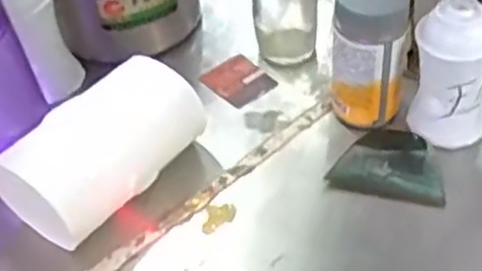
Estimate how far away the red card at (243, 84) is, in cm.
58.7
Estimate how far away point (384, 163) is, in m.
0.50
